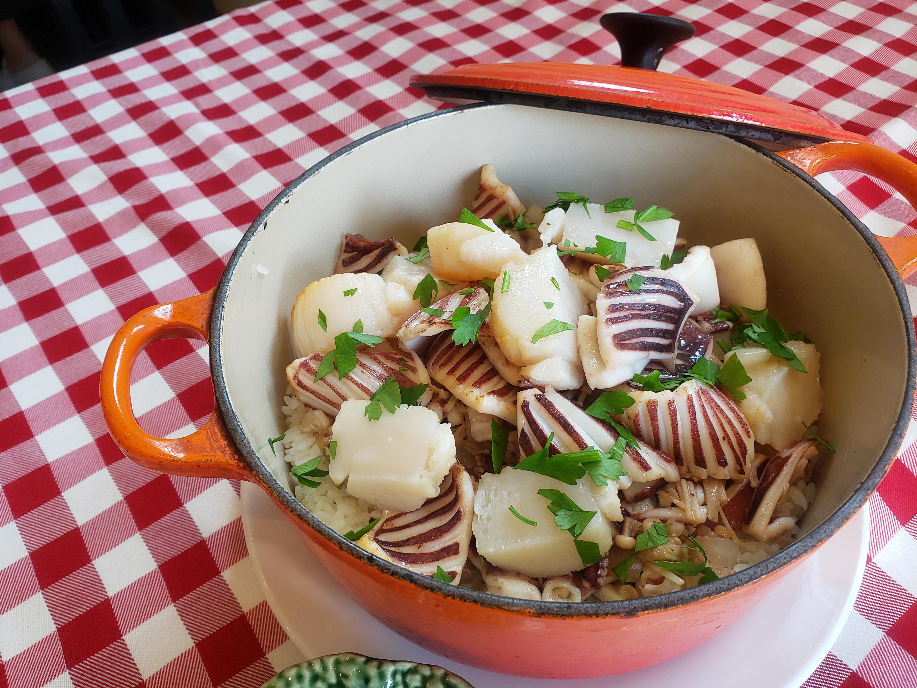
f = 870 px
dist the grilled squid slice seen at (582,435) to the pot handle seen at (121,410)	168 mm
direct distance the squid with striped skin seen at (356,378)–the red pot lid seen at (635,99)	165 mm
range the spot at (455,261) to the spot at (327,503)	115 mm
